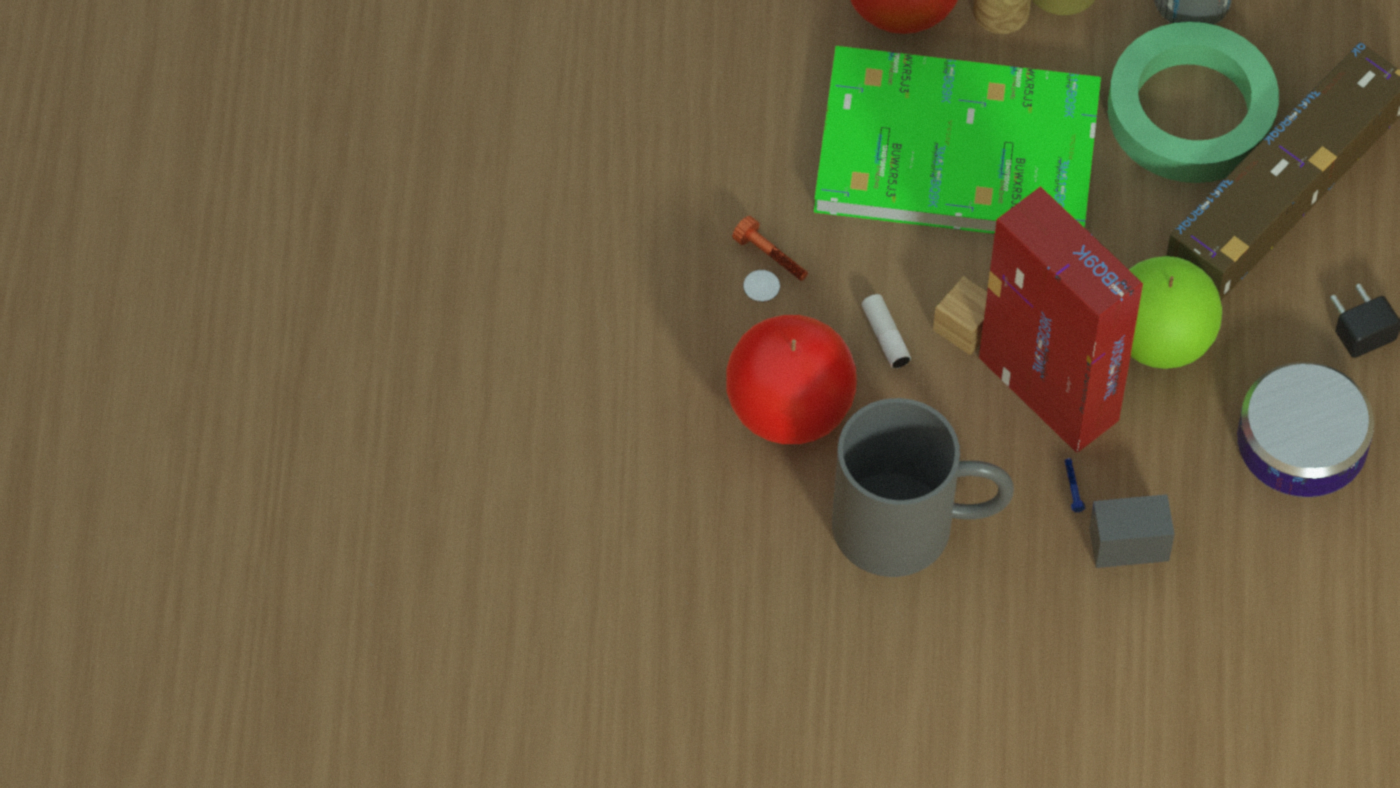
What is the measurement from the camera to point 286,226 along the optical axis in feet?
11.63

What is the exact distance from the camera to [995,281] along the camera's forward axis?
3.41 meters

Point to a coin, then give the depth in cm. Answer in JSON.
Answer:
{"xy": [761, 286], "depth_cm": 352.6}

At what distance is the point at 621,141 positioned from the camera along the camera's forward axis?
11.753ft

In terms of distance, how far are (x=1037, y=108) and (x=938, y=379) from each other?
0.21 m

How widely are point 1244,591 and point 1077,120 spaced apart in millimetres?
356

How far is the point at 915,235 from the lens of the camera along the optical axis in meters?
3.55

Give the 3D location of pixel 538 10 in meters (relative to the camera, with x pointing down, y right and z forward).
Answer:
(-0.259, -0.109, 3.633)

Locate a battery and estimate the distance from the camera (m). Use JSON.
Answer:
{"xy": [886, 331], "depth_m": 3.497}

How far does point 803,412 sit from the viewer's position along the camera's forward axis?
3415 mm

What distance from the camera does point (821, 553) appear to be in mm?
3432

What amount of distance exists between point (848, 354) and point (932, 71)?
0.25 m

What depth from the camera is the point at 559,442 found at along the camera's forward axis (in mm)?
3468

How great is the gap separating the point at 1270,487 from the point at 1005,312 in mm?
207

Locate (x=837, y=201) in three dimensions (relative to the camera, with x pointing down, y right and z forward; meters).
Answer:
(-0.127, 0.090, 3.542)

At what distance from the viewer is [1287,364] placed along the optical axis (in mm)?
3470
